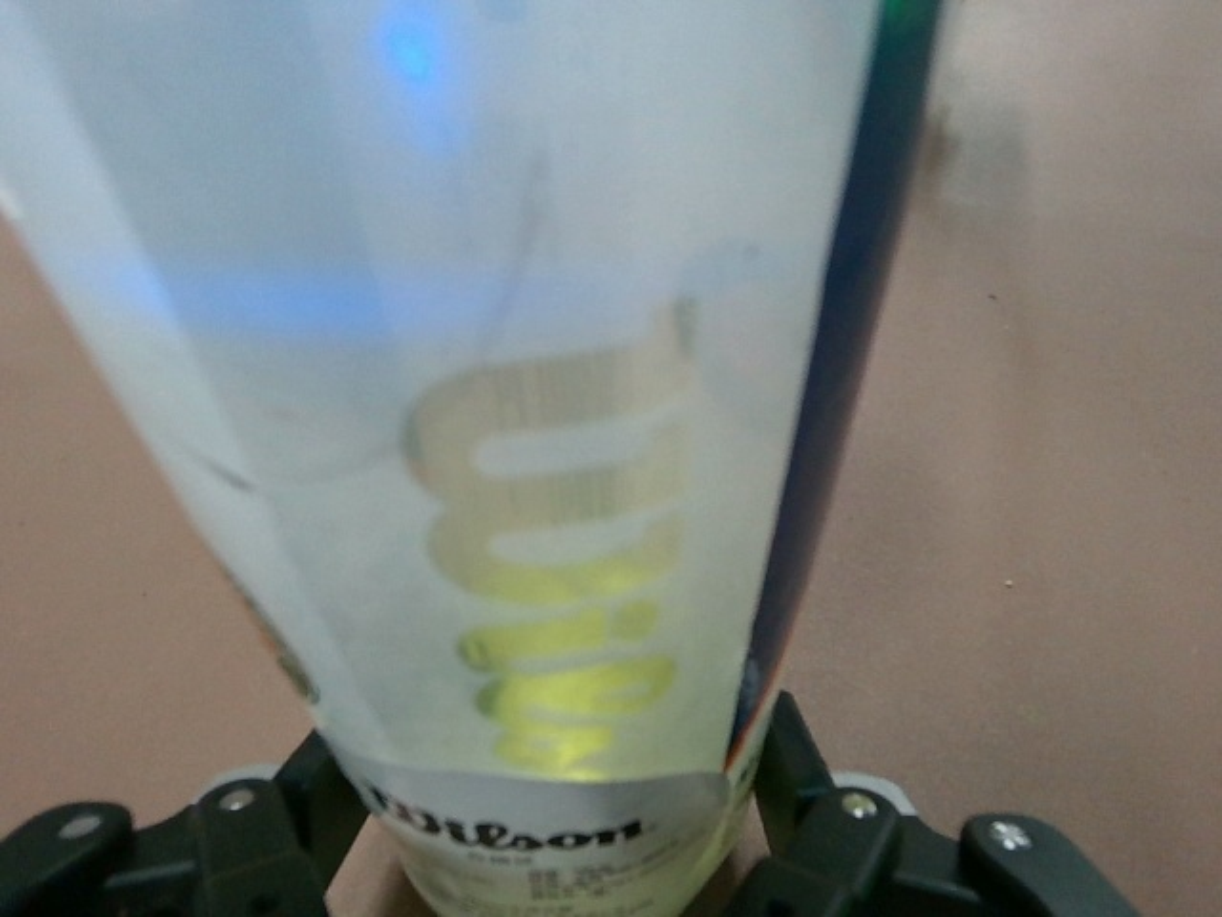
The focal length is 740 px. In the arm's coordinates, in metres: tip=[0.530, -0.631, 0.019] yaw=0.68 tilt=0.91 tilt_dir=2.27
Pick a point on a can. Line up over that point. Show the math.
Can: pixel (556, 423)
Spot straight below the gripper: (576, 782)
Gap right in the image ≈ 0.009 m (measured parallel to the ground, though from here the point appears left of the landing spot)
Gap up in the image ≈ -0.027 m (measured parallel to the ground, though from here the point appears above the landing spot)
Image right, in the arm's axes = (cos(yaw), sin(yaw)) = (cos(0.68), sin(0.68)) = (0.778, 0.629)
Image up, in the arm's axes = (-sin(yaw), cos(yaw)) = (-0.629, 0.778)
Move = gap right × image right + gap up × image up = 0.009 × (0.778, 0.629) + (-0.027) × (-0.629, 0.778) = (0.024, -0.015) m
Goal = tip + move = (0.530, -0.631) + (0.024, -0.015) = (0.554, -0.646) m
Length of the move = √(0.024² + (-0.015)²) = 0.028 m
Lined up before moving (within 0.02 m)? 0.028 ≥ 0.02, so no
